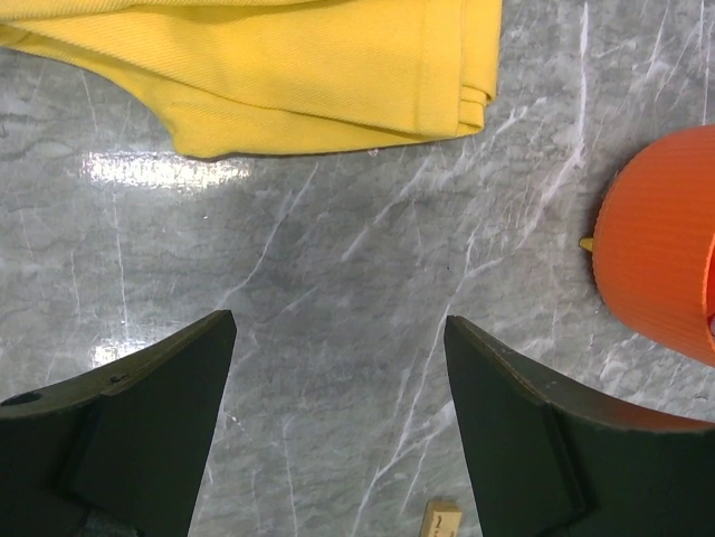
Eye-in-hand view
The surface at (120, 179) sits 0.23 meters from the camera.
The camera sees the surface at (27, 118) at a depth of 0.21 meters.
The distance from the camera to the surface at (39, 342) is 0.23 meters.
The Euclidean distance from the surface at (351, 323) to the surface at (27, 118) measures 0.20 meters.
The z-distance from the camera to the surface at (251, 412) is 0.26 meters.
